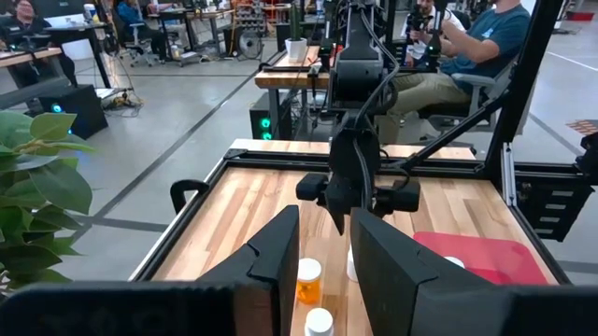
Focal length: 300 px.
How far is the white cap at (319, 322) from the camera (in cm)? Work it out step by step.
True size ~ 3.6 cm
Endpoints: (306, 322), (333, 322)
Size in pixels = 333 - 306 = 27 px
Distance from the camera = focal length * true size / size in pixels = 300 * 3.6 / 27 = 40.0 cm
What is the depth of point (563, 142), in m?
2.831
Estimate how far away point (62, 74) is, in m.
3.322
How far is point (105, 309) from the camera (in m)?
0.035
